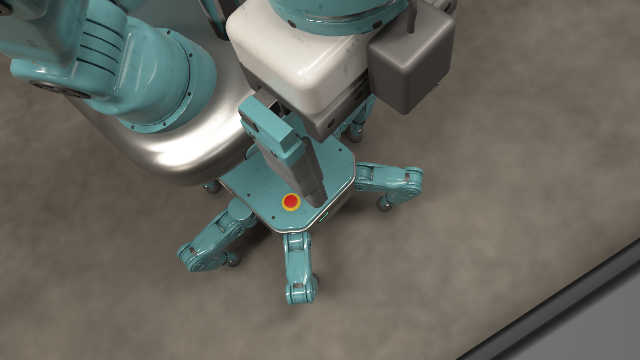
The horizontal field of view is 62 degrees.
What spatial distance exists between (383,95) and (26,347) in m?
1.669

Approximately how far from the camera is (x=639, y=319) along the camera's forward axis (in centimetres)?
57.4

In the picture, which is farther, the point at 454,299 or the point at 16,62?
the point at 454,299

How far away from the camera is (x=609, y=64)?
1632 millimetres

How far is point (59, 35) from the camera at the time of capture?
0.446 metres

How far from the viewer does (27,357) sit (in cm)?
153.7

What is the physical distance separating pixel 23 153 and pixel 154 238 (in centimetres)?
60.2

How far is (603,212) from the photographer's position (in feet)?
4.801

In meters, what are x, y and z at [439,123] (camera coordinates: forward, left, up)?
(1.637, -0.367, 0.173)

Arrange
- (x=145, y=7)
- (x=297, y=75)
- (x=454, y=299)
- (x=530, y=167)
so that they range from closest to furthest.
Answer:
1. (x=297, y=75)
2. (x=145, y=7)
3. (x=454, y=299)
4. (x=530, y=167)

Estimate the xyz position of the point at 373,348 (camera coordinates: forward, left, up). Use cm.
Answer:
(141.2, -14.2, -44.6)

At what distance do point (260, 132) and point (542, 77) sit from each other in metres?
1.601

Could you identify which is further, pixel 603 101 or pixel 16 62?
pixel 603 101

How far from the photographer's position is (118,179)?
5.649 feet

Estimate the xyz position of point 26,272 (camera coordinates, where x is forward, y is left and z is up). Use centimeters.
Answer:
(164.1, 90.3, -28.4)

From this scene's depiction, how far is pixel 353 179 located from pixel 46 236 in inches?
40.25

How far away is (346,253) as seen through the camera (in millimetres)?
1521

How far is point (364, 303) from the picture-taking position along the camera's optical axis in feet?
4.791

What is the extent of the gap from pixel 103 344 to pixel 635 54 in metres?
1.801

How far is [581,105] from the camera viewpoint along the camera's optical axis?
159.3cm

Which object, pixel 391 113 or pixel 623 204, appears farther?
pixel 391 113

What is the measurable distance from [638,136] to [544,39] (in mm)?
414

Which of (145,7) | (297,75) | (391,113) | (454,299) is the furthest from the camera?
(391,113)
